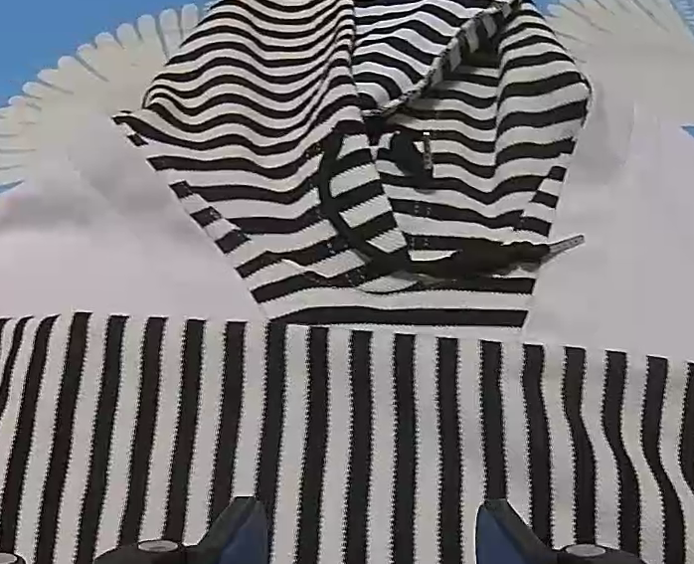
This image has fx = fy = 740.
Q: Identify the one closer to the camera: the spot at (602,51) or the spot at (204,152).
A: the spot at (204,152)
Q: When you look at this picture and think about how far things are from the camera, which would you say is nearer, the spot at (580,5) or the spot at (332,308)?
A: the spot at (332,308)
Q: Which one's further back, the spot at (448,45) or the spot at (46,62)?
A: the spot at (46,62)
Q: Report the point-to-point distance between the spot at (46,62) and the spot at (602,51).
A: 329 mm
Q: Estimate how far the spot at (580,5) lies from the spot at (448,45) in the physical scene.
A: 133 mm
Q: What depth would a depth sensor at the camera report for the spot at (168,208)?
A: 313 mm
